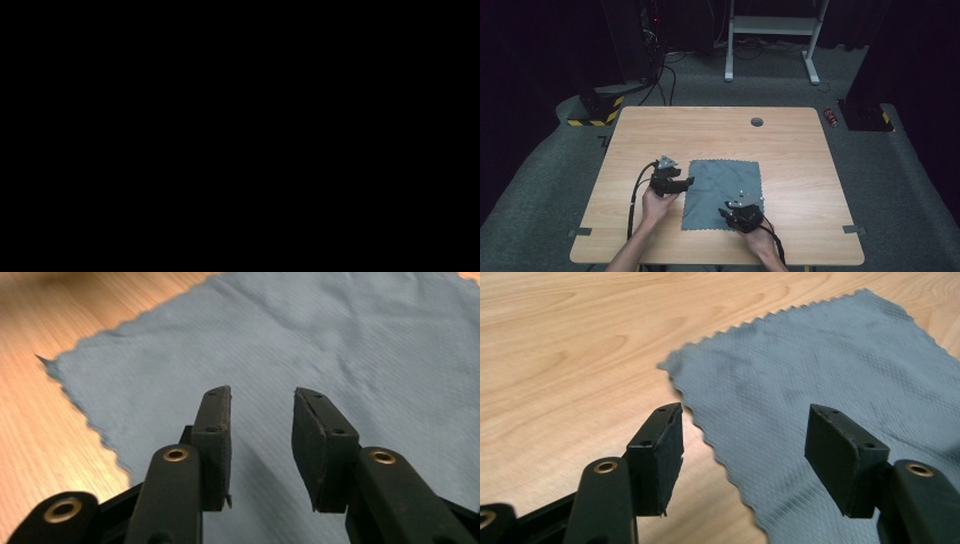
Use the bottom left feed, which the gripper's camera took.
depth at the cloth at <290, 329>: 17.3 centimetres
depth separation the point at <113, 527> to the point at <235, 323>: 11.4 centimetres
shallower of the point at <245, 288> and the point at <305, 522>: the point at <305, 522>
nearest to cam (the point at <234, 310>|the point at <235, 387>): the point at <235, 387>
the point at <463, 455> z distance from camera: 12.9 centimetres
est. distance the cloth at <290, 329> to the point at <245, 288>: 4.9 centimetres
